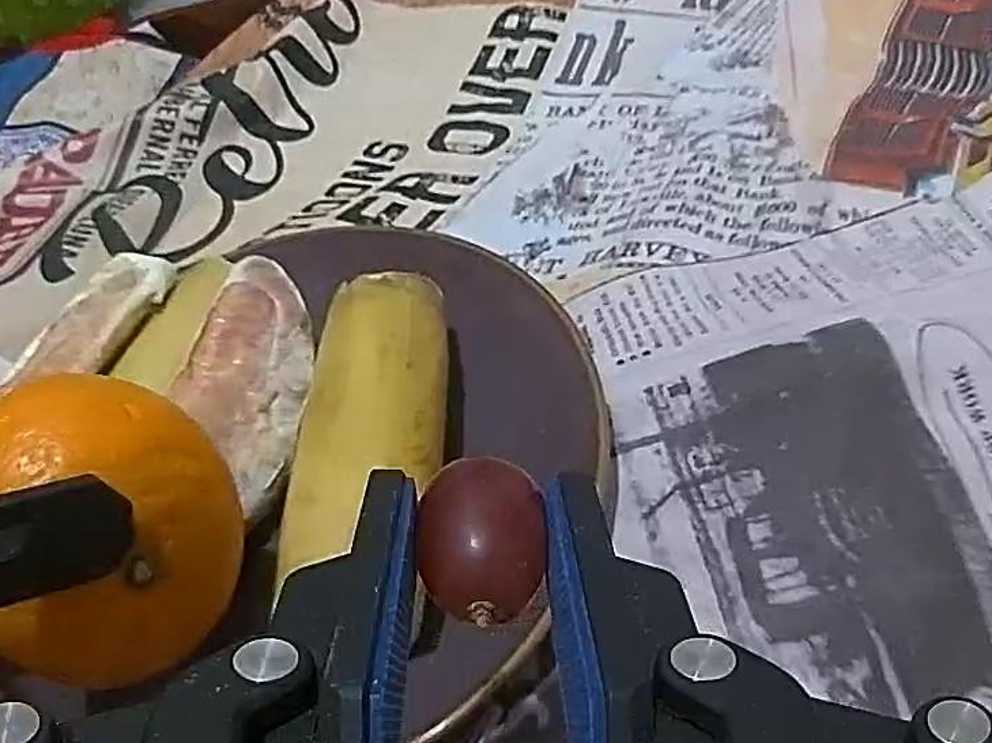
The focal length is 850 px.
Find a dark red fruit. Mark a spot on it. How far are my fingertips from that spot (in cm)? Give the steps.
Where the fingertips would meet: at (475, 529), depth ~ 12.9 cm
Dark red fruit: at (482, 527), depth ~ 11.1 cm
Forward = object depth - fingertip depth = 11.1 - 12.9 = -1.8 cm
Right of the fingertips ~ 0.1 cm
Down from the fingertips ~ -0.6 cm
Straight-line distance = sqrt(forward**2 + right**2 + down**2) = sqrt((-1.8)**2 + 0.1**2 + (-0.6)**2) = 1.9 cm
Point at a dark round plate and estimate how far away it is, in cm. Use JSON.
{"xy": [528, 399], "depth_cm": 21.9}
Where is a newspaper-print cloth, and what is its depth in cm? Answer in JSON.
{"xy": [966, 399], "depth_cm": 20.4}
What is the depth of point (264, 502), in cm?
20.6
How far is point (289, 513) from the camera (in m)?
0.189
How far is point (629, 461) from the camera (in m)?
0.211
